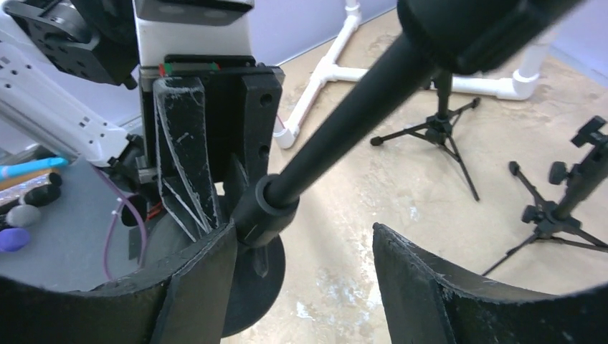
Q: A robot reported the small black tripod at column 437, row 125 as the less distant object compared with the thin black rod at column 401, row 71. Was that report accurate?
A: No
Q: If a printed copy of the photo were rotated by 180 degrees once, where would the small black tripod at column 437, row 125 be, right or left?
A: Left
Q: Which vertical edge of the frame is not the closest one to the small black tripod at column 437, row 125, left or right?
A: Left
